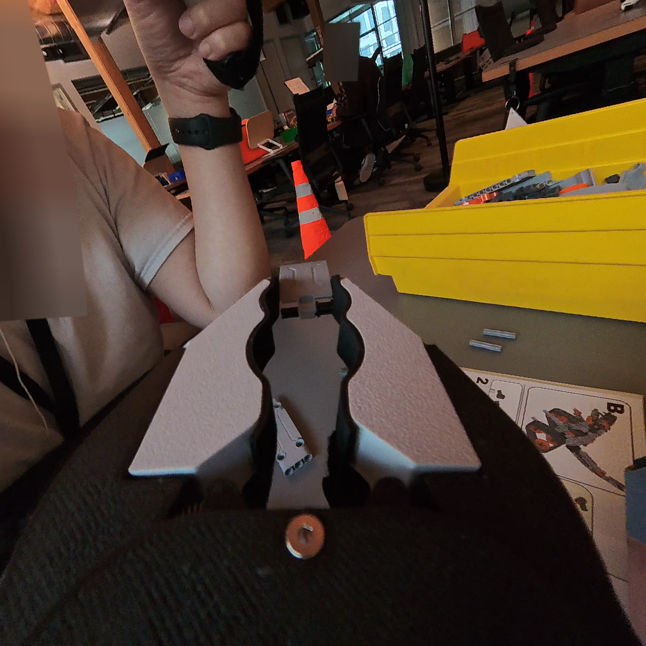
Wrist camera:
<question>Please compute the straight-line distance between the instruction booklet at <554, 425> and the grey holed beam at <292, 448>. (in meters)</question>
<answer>0.169 meters</answer>
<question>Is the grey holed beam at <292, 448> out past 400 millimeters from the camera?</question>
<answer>no</answer>
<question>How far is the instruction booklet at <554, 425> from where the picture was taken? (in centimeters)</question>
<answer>20.3 centimeters</answer>
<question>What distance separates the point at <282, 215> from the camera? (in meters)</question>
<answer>3.226 meters</answer>
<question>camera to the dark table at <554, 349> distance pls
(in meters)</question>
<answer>0.247 meters</answer>
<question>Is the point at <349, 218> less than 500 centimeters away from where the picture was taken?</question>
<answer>yes</answer>
